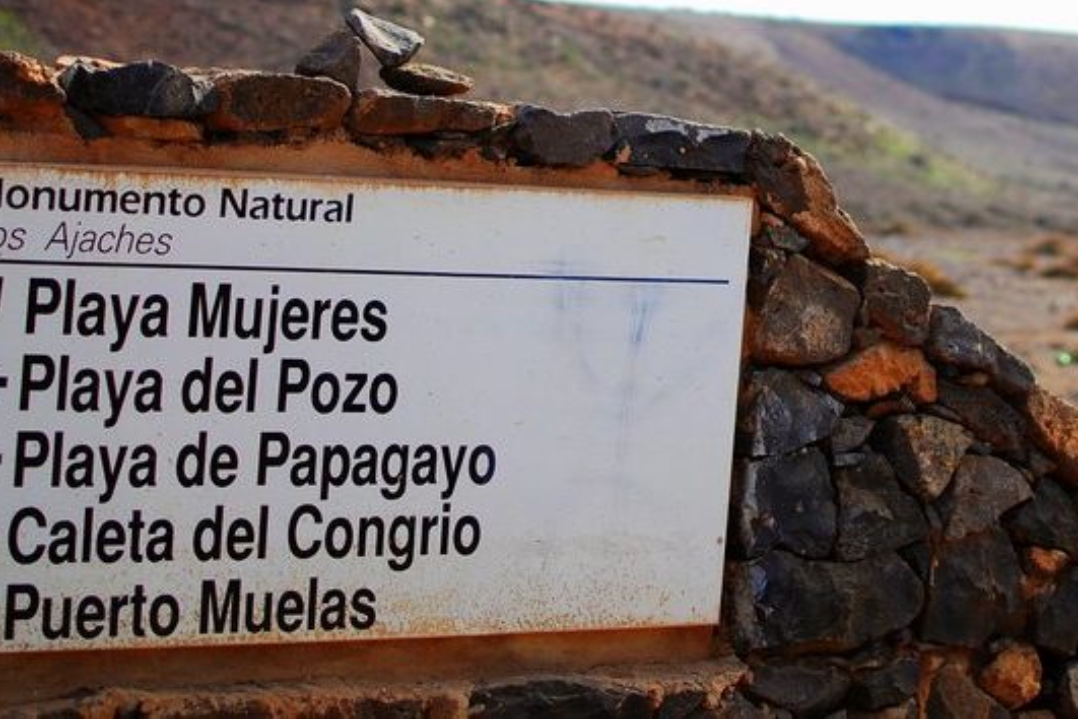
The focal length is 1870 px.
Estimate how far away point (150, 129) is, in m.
5.082
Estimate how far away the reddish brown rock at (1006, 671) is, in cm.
619.9
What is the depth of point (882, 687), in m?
5.973
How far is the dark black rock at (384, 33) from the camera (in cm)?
562.1
